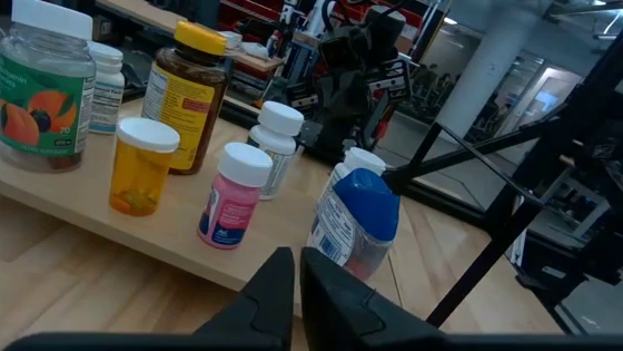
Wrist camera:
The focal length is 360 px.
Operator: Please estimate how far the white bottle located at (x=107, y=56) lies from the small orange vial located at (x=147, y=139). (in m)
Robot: Best guess: 0.149 meters.
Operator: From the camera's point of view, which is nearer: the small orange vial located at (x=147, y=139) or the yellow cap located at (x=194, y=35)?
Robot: Should be the small orange vial.
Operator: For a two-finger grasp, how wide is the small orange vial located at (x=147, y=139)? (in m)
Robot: Best guess: 0.039 meters.
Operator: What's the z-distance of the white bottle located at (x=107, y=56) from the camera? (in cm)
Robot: Depth: 34.4 centimeters.
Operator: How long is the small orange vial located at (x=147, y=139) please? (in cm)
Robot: About 7.6 centimeters.
